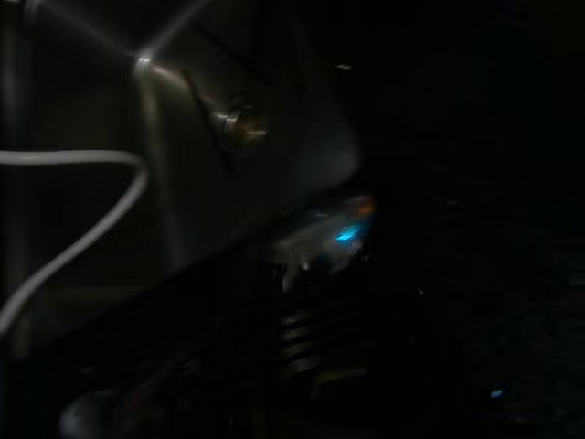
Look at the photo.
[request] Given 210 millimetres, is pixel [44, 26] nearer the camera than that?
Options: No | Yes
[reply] No
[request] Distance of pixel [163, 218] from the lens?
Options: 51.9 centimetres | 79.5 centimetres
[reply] 51.9 centimetres
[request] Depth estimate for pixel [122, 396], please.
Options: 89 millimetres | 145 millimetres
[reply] 145 millimetres
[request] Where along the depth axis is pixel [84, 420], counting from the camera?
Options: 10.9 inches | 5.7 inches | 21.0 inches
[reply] 5.7 inches
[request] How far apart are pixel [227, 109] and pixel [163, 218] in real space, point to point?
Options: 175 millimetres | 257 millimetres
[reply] 175 millimetres
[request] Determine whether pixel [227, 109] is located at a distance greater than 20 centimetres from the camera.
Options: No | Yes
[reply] Yes
